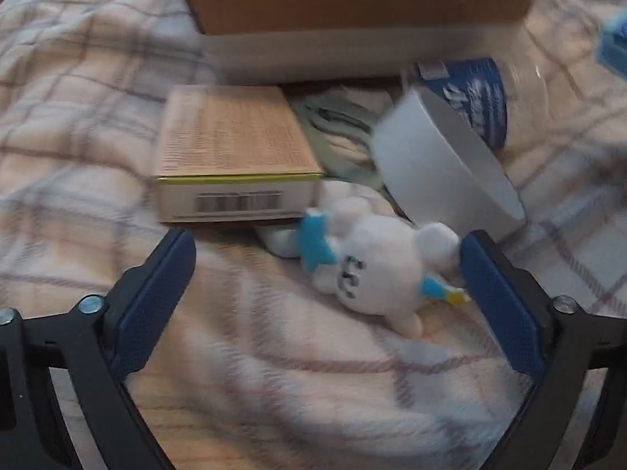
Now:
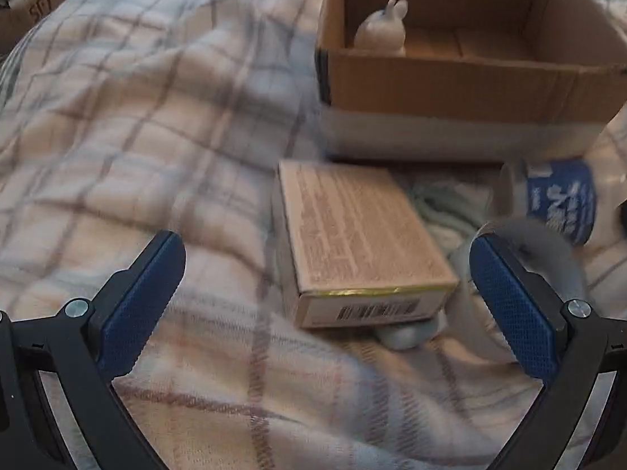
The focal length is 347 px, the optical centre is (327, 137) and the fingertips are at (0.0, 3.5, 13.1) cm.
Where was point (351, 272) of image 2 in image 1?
[205, 162]
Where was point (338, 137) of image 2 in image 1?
[223, 61]
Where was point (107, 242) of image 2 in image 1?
[25, 173]
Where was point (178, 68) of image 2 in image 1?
[93, 27]
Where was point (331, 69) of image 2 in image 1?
out of view
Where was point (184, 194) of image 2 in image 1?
[85, 122]
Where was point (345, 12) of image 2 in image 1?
out of view
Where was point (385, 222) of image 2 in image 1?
[257, 124]
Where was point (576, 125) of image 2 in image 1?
[481, 26]
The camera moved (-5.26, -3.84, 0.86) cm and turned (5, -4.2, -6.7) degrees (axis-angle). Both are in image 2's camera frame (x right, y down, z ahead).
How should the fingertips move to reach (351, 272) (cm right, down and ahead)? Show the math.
Same point in image 1: (205, 162)
Lens distortion: small
With the camera's turn undone = (205, 162) rotated by (-5, 4.2, 6.7) degrees = (228, 179)
Shift in x = 228 − 351 = -123 px
Pixels from centre = 228 − 327 = -99 px
Depth = (focal length × move right − pixels from centre × move ahead) / shift = (347 × (-5.26) − (-99) × 0.86) / (-123) = (-1825.22 − (-85.14)) / (-123) = -1740.08 / (-123) = 14.1 cm
Right of the camera ≈ 1.1 cm
Down from the camera ≈ 5.9 cm
Offset = (right, down, depth) − fingertips = (1.1, 5.9, 14.1) − (0.0, 3.5, 13.1) = (1.1, 2.4, 1.0) cm
Between the fingers? no
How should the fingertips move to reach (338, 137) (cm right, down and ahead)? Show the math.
Same point in image 1: (223, 61)
Lens distortion: small
With the camera's turn undone = (223, 61) rotated by (-5, 4.2, 6.7) degrees = (259, 84)
Shift in x = 259 − 338 = -79 px
Pixels from centre = 259 − 327 = -68 px
Depth = (focal length × move right − pixels from centre × move ahead) / shift = (347 × (-5.26) − (-68) × 0.86) / (-79) = (-1825.22 − (-58.48)) / (-79) = -1766.74 / (-79) = 22.4 cm
Right of the camera = (x − centre x) × depth / focal length = (338 − 327) × 22.4 / 347 = 0.7 cm
Down from the camera = (y − centre y) × depth / focal length = (137 − 137) × 22.4 / 347 = 0.0 cm
Offset = (right, down, depth) − fingertips = (0.7, 0.0, 22.4) − (0.0, 3.5, 13.1) = (0.7, -3.5, 9.3) cm
Between the fingers? no
